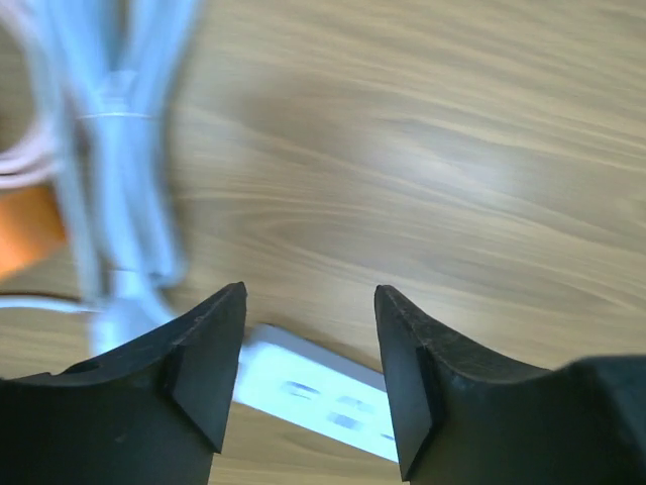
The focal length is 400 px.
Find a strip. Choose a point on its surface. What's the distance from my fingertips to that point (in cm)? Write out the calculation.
Where the fingertips would meet: at (310, 291), depth ~ 14.9 cm
Strip: at (323, 389), depth ~ 24.4 cm
Forward = object depth - fingertip depth = 24.4 - 14.9 = 9.5 cm
Right of the fingertips ~ 0.4 cm
Down from the fingertips ~ 7.1 cm
Distance = sqrt(forward**2 + right**2 + down**2) = sqrt(9.5**2 + 0.4**2 + 7.1**2) = 11.9 cm
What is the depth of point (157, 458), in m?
0.074
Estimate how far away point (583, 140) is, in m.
0.249
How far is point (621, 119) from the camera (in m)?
0.249
